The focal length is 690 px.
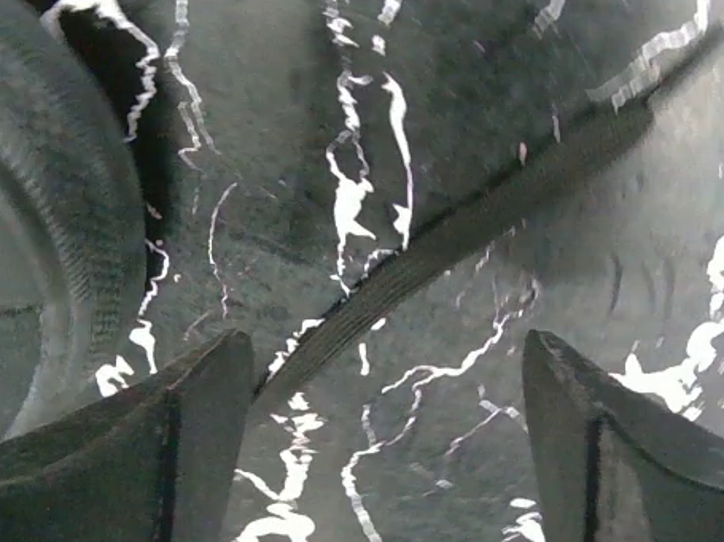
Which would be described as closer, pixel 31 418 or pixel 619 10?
pixel 619 10

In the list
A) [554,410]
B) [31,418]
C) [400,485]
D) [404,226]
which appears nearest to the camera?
[554,410]

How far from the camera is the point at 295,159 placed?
0.505 feet

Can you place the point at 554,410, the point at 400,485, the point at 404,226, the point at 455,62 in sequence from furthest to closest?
the point at 400,485 > the point at 404,226 > the point at 455,62 > the point at 554,410

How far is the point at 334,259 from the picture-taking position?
16.9 centimetres

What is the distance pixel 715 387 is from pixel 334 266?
0.101 meters

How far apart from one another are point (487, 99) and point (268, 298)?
3.09 inches

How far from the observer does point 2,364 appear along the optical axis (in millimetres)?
161

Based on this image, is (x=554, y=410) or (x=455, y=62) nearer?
(x=554, y=410)

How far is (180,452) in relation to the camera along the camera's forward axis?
98 millimetres

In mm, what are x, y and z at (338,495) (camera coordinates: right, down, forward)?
(-7, 74, 229)

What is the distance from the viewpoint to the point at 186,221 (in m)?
0.171

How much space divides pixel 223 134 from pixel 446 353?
0.078 m

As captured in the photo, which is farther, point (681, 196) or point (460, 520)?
point (460, 520)

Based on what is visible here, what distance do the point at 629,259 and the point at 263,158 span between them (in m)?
0.085

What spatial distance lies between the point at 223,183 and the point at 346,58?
0.044m

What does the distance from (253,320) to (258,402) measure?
3.3cm

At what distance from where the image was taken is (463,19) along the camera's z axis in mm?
127

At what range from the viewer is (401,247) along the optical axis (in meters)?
0.163

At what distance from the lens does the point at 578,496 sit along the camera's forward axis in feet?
0.291

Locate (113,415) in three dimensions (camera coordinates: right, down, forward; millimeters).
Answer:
(-34, 20, 99)

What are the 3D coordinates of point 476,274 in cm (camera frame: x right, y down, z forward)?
(2.7, 0.1, 16.3)

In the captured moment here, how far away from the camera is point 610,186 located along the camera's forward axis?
142 millimetres
